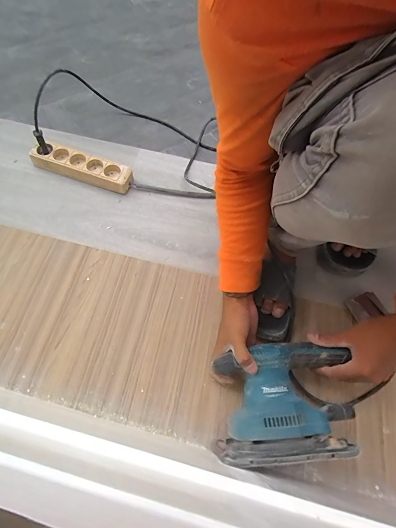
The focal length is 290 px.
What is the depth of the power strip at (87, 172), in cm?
69.2
